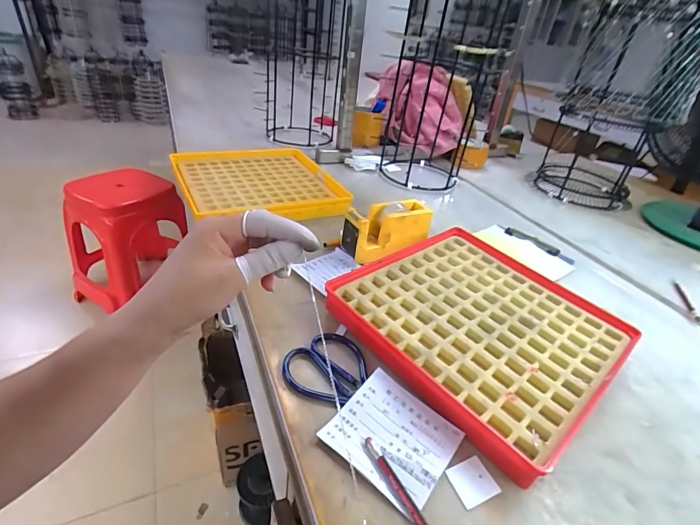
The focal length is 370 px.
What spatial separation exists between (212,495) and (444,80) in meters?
1.236

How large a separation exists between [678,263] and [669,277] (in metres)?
0.070

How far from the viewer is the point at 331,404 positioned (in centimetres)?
34.0

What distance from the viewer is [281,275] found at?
293 millimetres

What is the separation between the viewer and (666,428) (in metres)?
0.371

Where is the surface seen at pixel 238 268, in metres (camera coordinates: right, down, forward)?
(-0.076, 0.004, 0.256)

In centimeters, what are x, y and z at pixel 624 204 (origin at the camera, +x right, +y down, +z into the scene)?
(60.8, -12.8, 82.6)

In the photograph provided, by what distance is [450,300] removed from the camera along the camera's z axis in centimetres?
45.1

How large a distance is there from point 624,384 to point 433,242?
27.7 cm

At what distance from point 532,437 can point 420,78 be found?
2.953 ft

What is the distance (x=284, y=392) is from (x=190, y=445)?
0.810 m

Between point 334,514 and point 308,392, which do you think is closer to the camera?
point 334,514

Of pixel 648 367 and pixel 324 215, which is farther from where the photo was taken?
pixel 324 215

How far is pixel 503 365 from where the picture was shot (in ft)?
1.244

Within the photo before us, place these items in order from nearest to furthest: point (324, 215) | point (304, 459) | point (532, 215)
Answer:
point (304, 459) → point (324, 215) → point (532, 215)

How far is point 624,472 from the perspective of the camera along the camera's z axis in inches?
12.77

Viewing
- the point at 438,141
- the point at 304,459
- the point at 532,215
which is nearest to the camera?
the point at 304,459

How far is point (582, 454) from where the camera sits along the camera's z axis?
1.083 feet

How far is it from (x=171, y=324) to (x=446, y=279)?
0.335 metres

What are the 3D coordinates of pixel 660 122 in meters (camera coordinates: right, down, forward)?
(0.606, -0.272, 0.729)

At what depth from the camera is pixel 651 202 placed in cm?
86.6

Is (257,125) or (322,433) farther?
(257,125)

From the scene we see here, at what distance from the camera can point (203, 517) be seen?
2.917 feet
